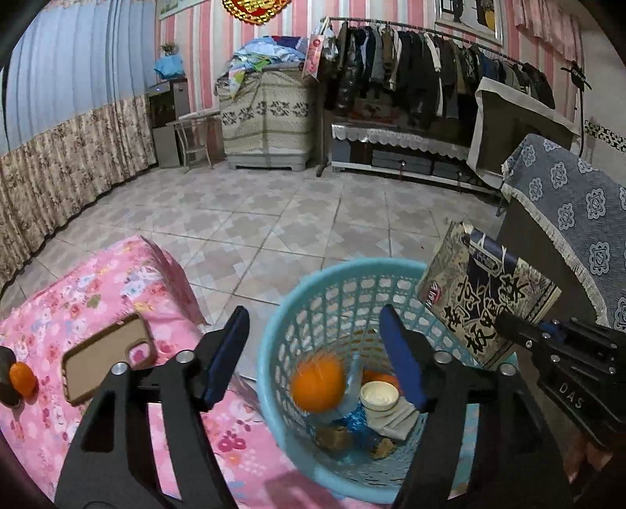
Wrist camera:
The photo places the surface at column 348, row 287 at a depth of 0.28 m.
Comparing the surface at column 320, row 353 and the surface at column 187, row 101, the smaller distance from the camera belongs to the surface at column 320, row 353.
Relative to the camera, the surface at column 202, row 68 sits at a depth of 1.83 m.
